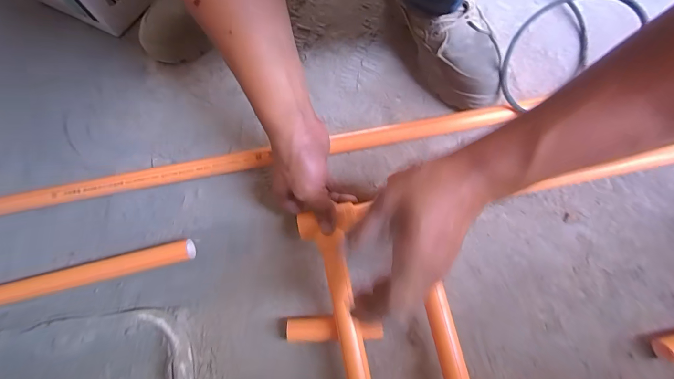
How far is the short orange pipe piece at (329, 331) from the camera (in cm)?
37.5
